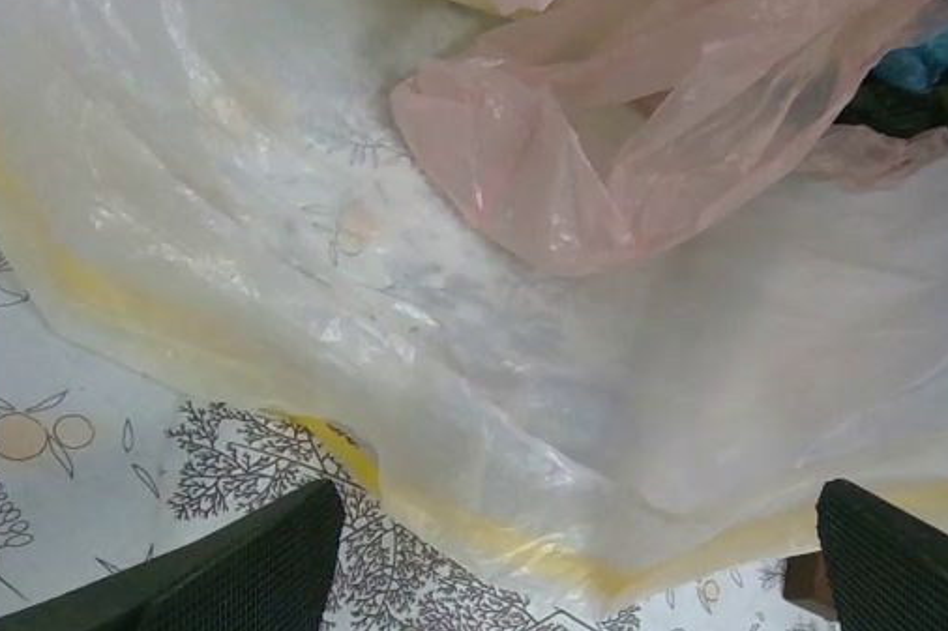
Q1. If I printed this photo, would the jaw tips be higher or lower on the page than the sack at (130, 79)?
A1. lower

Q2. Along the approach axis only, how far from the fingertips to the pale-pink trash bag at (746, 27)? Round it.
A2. 14 centimetres

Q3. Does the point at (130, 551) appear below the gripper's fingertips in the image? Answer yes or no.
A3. yes

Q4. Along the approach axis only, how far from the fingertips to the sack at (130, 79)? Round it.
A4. 10 centimetres

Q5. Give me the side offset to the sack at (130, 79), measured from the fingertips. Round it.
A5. left: 11 centimetres

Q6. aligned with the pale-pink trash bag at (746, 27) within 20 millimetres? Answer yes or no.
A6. no

